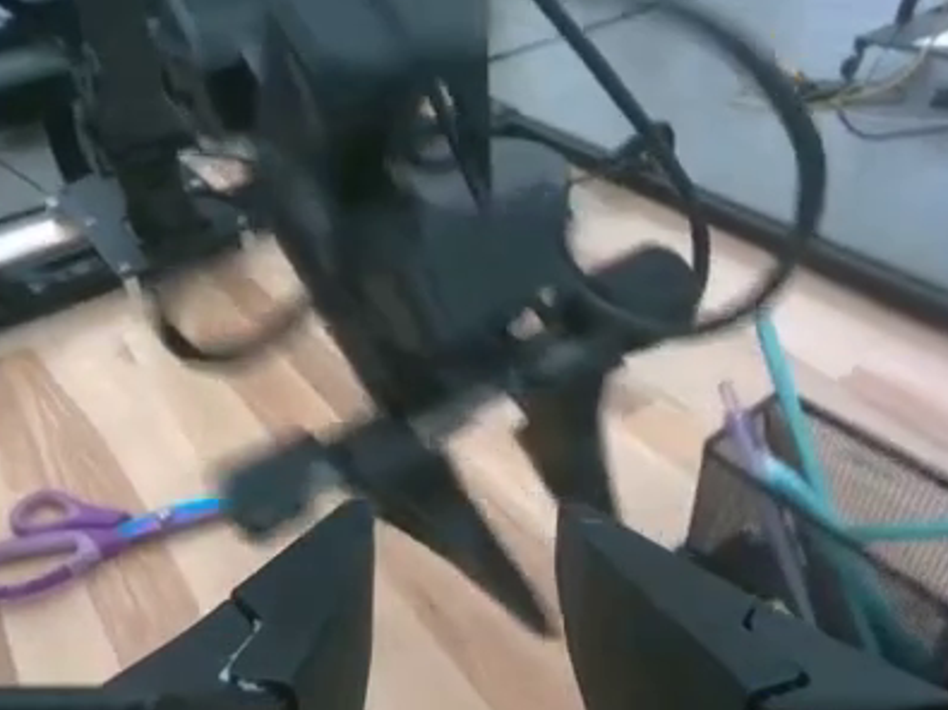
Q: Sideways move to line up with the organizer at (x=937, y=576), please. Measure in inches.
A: Right 7.7 in
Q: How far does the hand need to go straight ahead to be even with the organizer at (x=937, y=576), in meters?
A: 0.156 m
